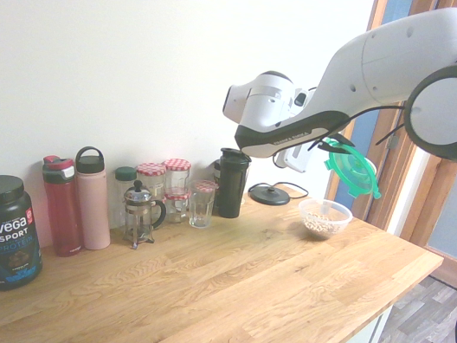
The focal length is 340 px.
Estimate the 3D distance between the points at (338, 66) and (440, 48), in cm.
13.4
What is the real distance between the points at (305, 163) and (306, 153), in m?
0.02
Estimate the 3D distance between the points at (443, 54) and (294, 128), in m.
0.23
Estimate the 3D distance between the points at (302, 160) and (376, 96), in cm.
35.6
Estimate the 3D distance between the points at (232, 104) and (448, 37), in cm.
42.7
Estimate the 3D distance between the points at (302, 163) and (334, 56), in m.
0.35
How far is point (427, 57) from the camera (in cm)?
40.8
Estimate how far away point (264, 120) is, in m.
0.67
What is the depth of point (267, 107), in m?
0.68
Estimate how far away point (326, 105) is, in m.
0.53
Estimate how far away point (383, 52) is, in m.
0.44
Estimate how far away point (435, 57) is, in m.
0.40
